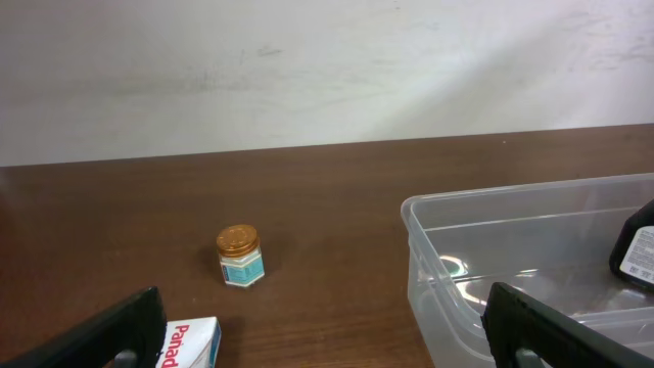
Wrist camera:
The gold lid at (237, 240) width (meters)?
About 0.036 m

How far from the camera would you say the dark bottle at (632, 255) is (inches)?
About 11.7 in

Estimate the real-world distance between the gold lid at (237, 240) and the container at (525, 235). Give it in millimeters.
About 265 mm

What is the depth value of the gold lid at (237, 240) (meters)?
About 0.309 m

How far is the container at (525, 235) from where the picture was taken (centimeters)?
About 30.1 cm

